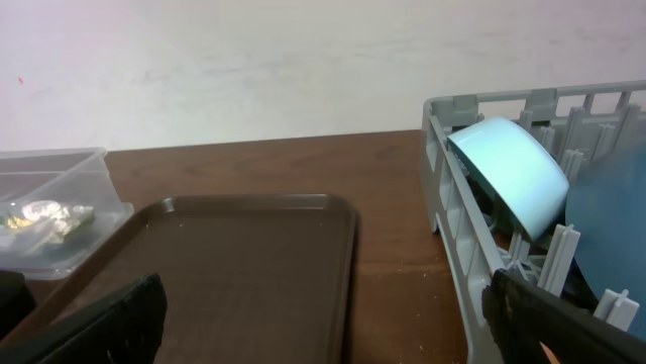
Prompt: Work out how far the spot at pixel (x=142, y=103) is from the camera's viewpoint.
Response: 635 mm

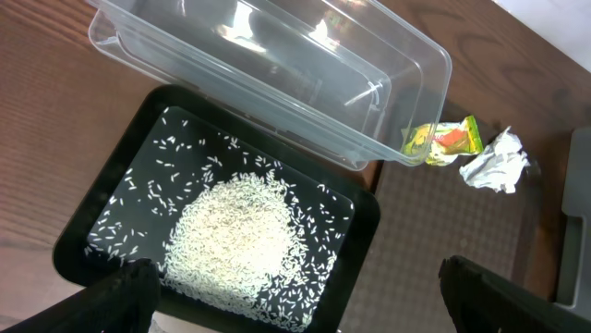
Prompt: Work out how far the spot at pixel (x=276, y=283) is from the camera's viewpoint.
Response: 331 mm

